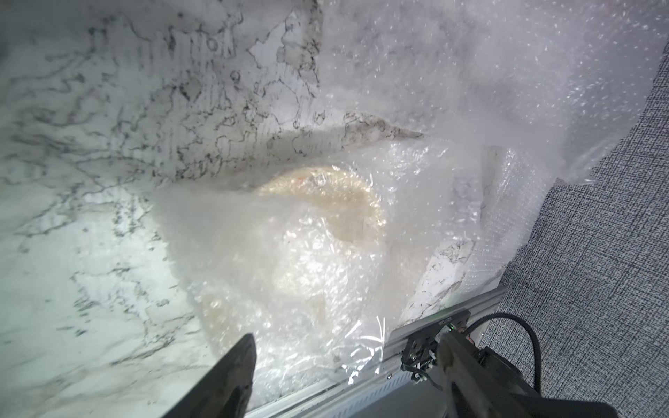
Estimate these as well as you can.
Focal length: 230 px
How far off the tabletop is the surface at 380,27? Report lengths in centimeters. 0.0 cm
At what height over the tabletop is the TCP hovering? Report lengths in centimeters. 10.3 cm
